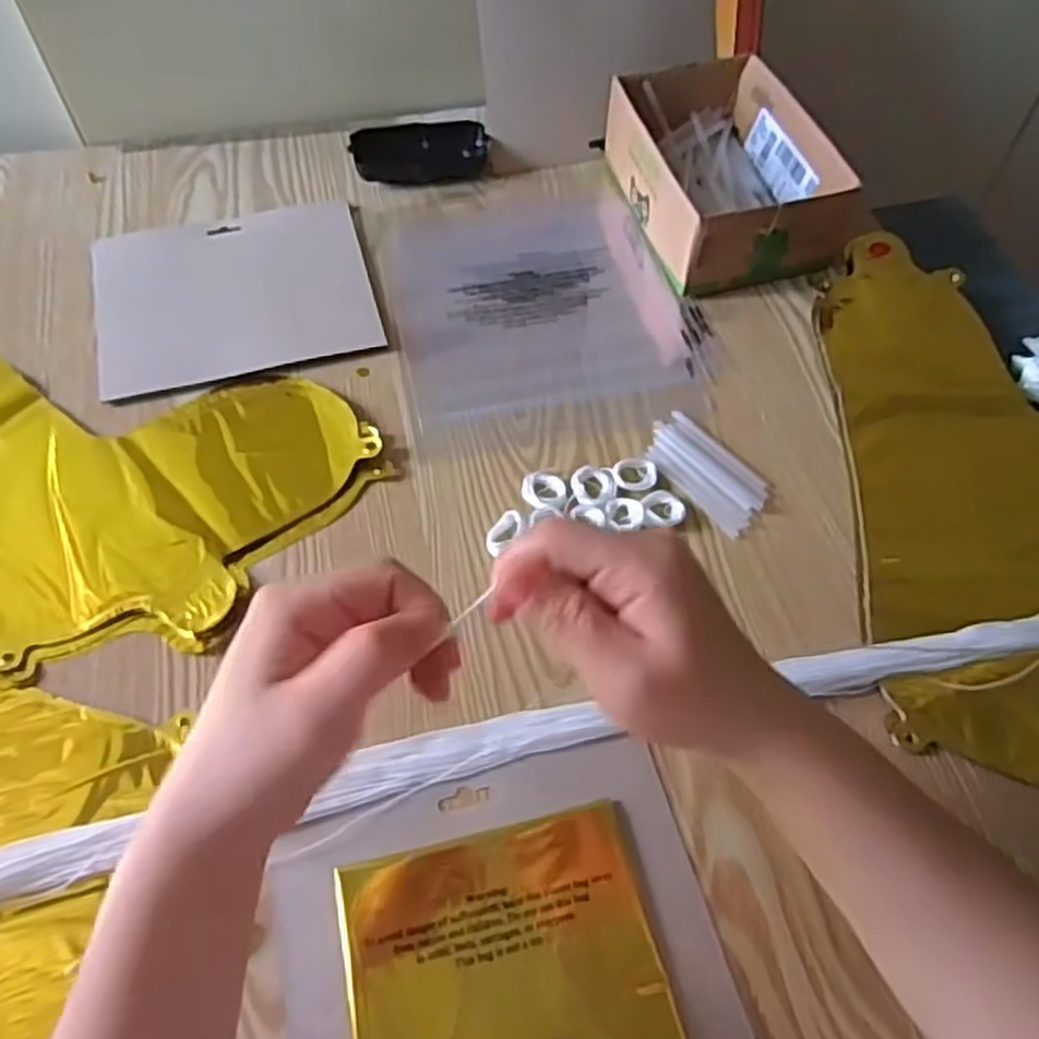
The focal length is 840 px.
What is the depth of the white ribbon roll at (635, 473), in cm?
51.8
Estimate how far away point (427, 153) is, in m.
0.674
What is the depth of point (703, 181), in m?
0.601
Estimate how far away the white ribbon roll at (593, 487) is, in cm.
51.3
